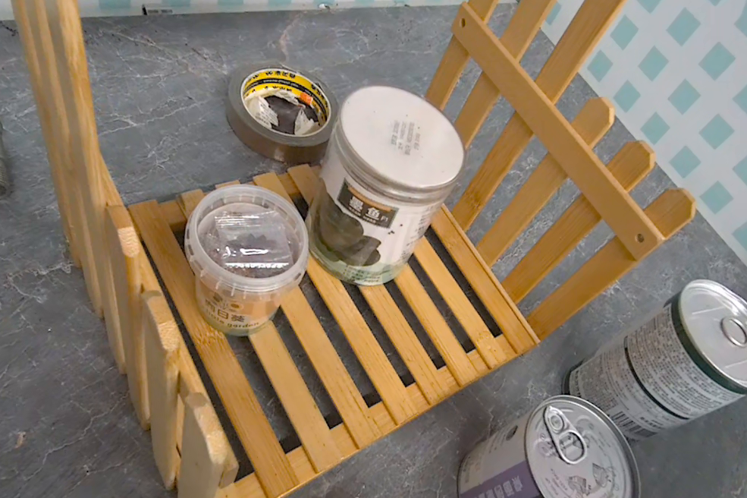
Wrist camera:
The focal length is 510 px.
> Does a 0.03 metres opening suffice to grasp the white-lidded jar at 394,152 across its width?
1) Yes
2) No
2
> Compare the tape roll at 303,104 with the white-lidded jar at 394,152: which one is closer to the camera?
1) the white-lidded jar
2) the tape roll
1
